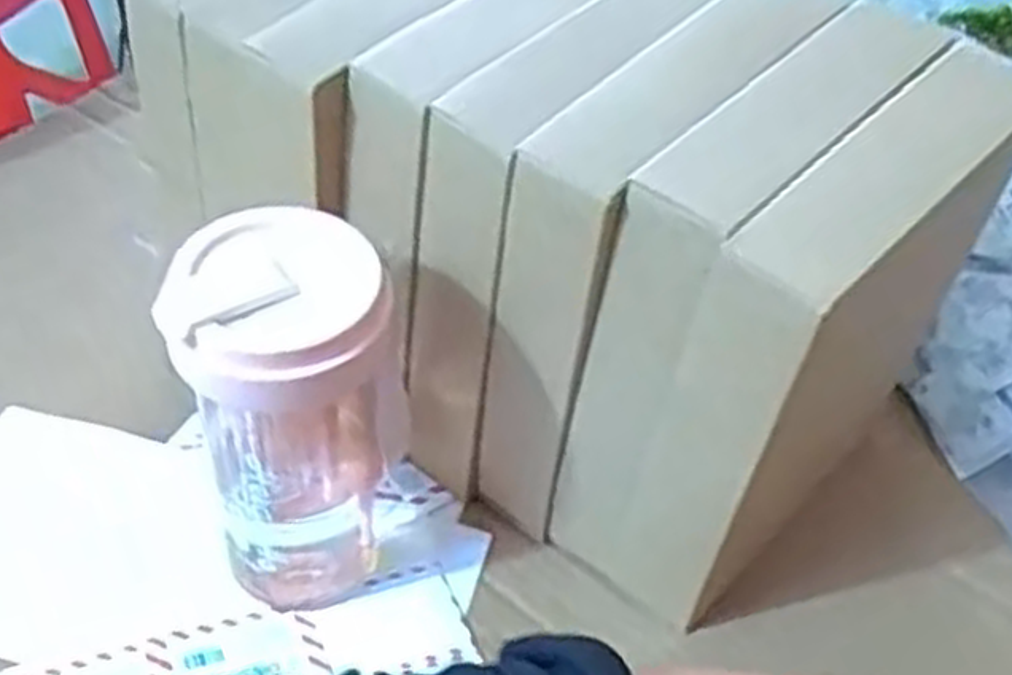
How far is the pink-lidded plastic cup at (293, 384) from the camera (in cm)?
49.6
